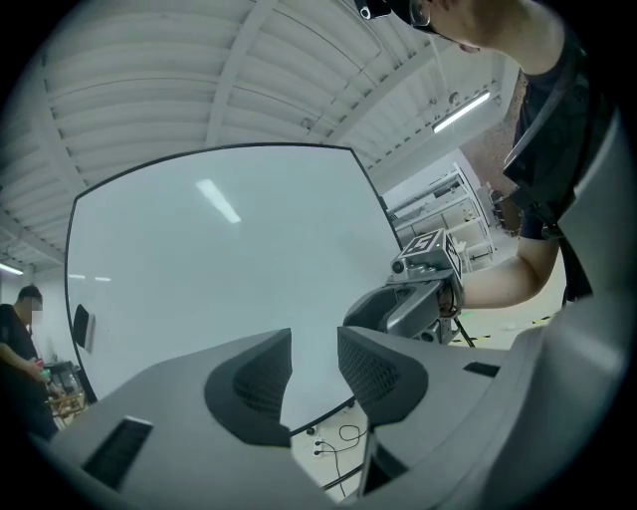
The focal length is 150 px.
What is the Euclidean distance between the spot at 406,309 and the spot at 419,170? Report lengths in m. 3.869 metres.
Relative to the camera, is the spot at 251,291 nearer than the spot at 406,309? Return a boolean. False
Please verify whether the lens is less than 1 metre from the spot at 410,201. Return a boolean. False
